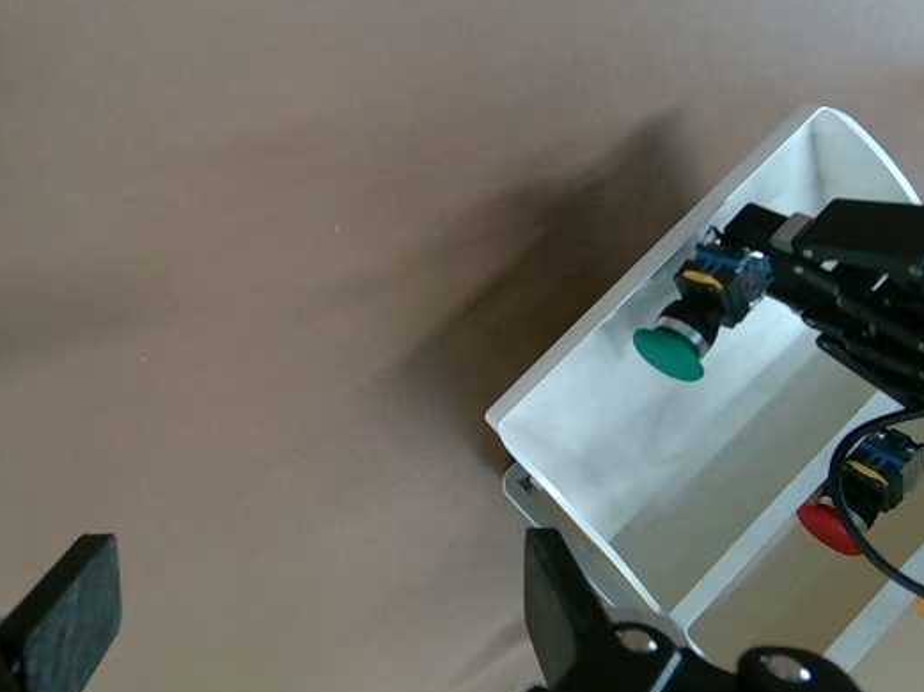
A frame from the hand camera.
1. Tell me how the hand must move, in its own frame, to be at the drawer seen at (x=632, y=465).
18.2 centimeters to the right, 8.0 centimeters down, 27.8 centimeters forward.
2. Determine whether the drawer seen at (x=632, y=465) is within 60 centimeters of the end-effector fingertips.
Yep.
